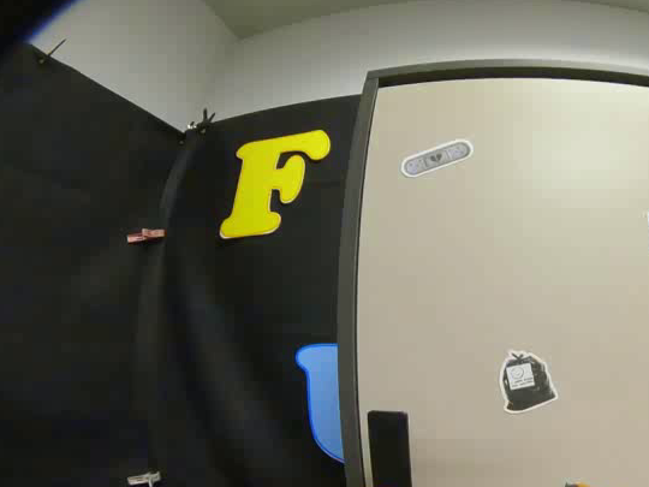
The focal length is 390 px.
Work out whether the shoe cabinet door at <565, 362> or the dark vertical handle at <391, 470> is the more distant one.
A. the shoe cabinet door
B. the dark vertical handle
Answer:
B
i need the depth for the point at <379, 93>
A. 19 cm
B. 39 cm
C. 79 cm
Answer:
B
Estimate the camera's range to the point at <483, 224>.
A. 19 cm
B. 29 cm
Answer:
B
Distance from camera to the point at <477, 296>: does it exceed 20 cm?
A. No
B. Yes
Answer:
B
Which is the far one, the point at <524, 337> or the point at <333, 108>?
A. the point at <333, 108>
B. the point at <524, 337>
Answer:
A
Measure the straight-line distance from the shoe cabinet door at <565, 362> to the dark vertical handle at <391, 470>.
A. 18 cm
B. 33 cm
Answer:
A
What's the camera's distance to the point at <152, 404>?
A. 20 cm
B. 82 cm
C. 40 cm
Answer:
B
